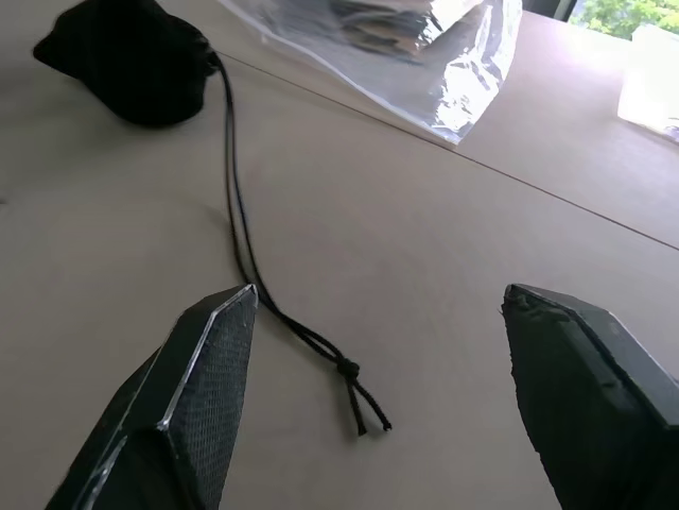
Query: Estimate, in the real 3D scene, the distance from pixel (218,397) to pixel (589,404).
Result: approximately 6.2 centimeters
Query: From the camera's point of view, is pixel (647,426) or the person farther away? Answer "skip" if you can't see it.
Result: skip
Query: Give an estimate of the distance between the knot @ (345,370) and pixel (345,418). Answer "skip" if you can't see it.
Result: approximately 1.9 centimeters
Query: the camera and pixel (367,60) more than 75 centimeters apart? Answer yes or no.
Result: no
